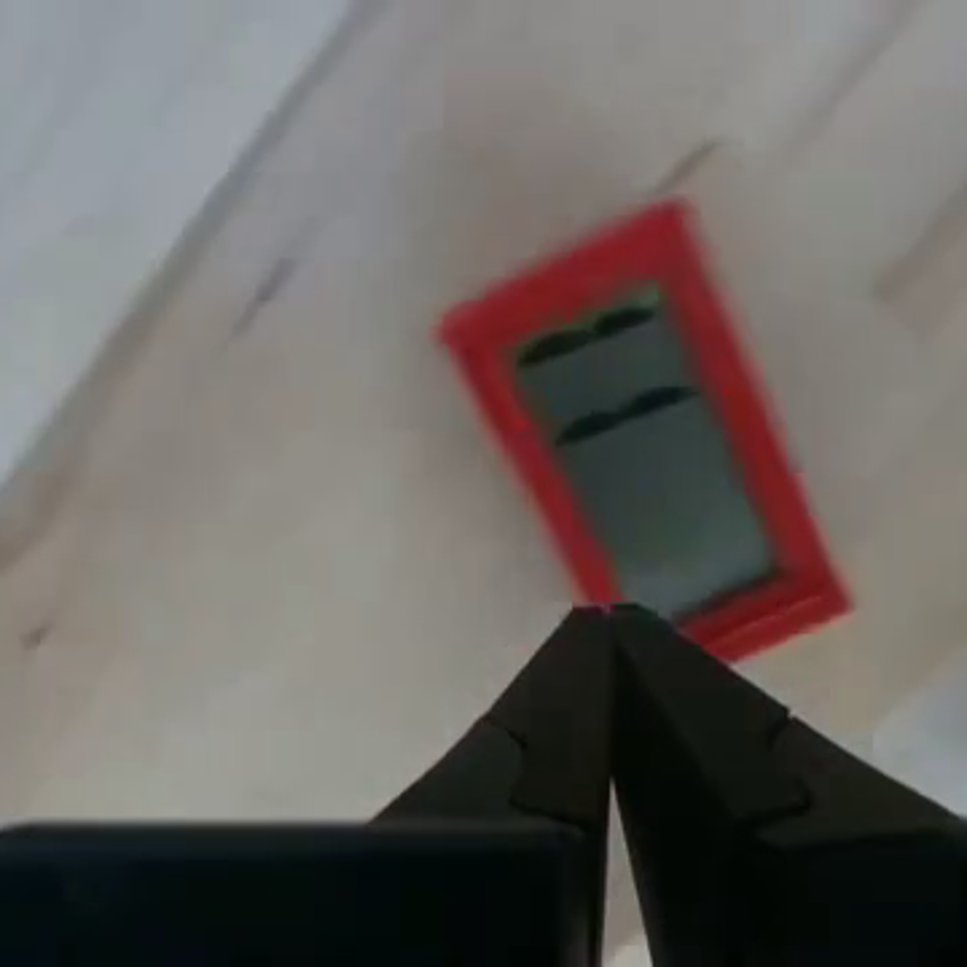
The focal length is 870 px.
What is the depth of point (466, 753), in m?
0.068
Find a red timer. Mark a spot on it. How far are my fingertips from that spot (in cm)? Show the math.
Where the fingertips would meet: pixel (615, 643), depth ≈ 11.0 cm
Red timer: pixel (597, 353), depth ≈ 12.4 cm
Forward = object depth − fingertip depth = 12.4 − 11.0 = 1.4 cm
Right of the fingertips ≈ -0.1 cm
Down from the fingertips ≈ -3.9 cm
Distance = √(forward² + right² + down²) = √(1.4² + (-0.1)² + (-3.9)²) = 4.1 cm
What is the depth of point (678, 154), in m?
0.116
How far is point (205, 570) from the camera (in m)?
0.130
